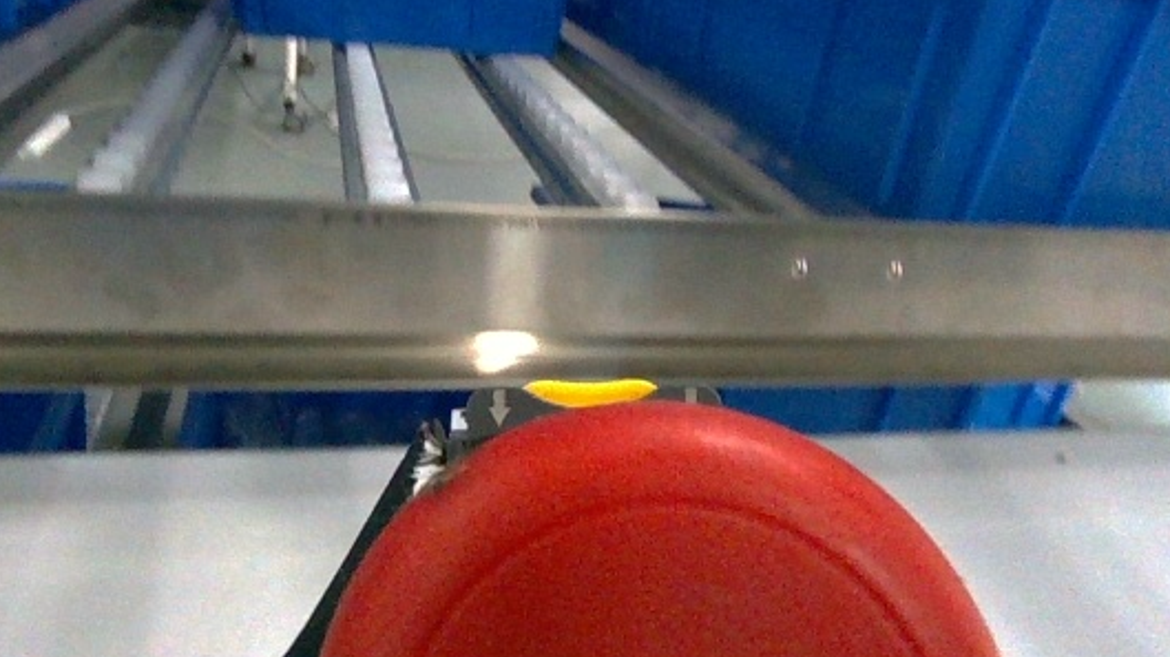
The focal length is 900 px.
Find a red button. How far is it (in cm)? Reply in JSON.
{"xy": [669, 593], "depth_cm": 6.7}
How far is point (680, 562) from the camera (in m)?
0.069
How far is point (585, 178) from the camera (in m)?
0.581
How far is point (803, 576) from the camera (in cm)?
7.5
